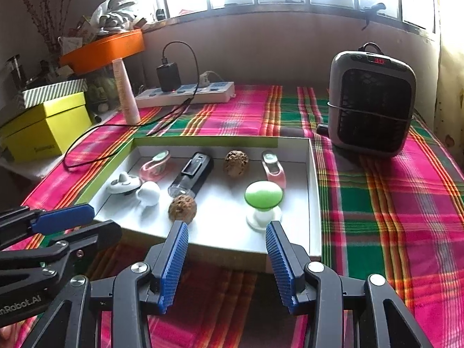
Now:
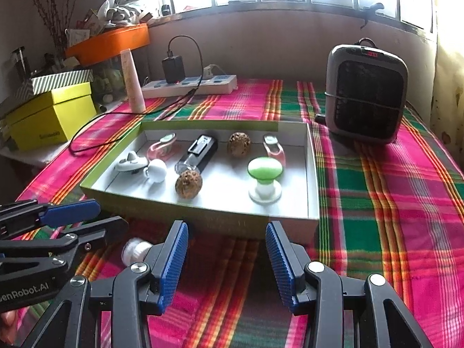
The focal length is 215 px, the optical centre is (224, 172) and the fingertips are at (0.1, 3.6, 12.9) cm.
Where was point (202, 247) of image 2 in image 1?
[197, 281]
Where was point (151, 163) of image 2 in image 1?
[143, 185]
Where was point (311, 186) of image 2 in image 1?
[313, 209]
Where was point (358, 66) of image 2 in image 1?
[363, 75]
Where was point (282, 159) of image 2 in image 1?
[282, 181]
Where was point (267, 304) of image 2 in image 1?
[263, 340]
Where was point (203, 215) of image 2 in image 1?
[196, 249]
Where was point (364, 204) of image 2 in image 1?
[369, 228]
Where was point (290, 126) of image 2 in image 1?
[291, 142]
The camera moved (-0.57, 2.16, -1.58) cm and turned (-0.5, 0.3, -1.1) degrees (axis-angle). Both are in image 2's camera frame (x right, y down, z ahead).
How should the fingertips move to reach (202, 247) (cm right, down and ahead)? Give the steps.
In image 1: (197, 281)
Lens distortion: too large to triangulate
Depth by eye ≈ 17.4 cm
Right of the camera ≈ -1.9 cm
Down from the camera ≈ 6.4 cm
Offset = (right, down, depth) - fingertips = (-1.9, 6.4, 17.4) - (0.1, 3.6, 12.9) = (-2.0, 2.8, 4.5) cm
Between the fingers? no
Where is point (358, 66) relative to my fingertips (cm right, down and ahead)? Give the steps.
In image 1: (363, 75)
Lens distortion: too large to triangulate
Depth by eye ≈ 20.4 cm
Right of the camera ≈ 16.5 cm
Down from the camera ≈ -13.1 cm
Offset = (right, down, depth) - fingertips = (16.5, -13.1, 20.4) - (0.1, 3.6, 12.9) = (16.4, -16.7, 7.5) cm
Between the fingers? no
